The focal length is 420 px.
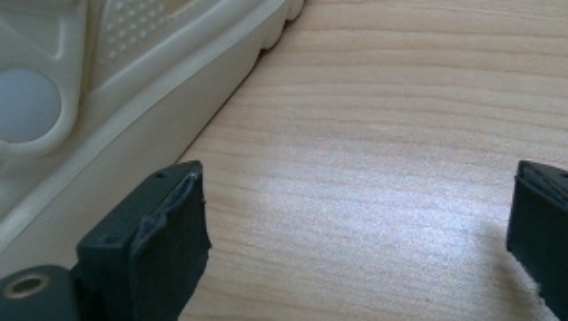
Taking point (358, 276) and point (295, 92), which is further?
point (295, 92)

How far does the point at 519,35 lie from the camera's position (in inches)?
5.33

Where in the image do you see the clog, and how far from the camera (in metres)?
(60,54), 0.096 metres

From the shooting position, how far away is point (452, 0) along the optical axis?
14.9 cm

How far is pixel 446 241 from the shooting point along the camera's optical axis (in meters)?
0.113

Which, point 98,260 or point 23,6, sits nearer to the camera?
point 98,260

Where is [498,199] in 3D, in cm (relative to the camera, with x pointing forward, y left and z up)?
(11.4, -6.1, -1.1)

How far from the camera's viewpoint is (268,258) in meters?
0.123

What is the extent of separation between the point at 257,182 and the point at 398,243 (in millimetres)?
48

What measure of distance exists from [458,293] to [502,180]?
36mm

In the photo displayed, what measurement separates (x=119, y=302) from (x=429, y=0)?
14.2cm

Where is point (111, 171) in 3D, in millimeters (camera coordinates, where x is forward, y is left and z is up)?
(120, 48, -3)

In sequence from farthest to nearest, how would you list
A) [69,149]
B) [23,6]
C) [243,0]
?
1. [243,0]
2. [69,149]
3. [23,6]

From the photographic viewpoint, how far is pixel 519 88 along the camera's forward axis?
0.127 m

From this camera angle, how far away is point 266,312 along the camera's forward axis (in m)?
0.117

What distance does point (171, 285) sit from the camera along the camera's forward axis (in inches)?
3.08

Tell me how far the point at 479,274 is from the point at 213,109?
9.8cm

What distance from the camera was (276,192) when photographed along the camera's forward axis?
132mm
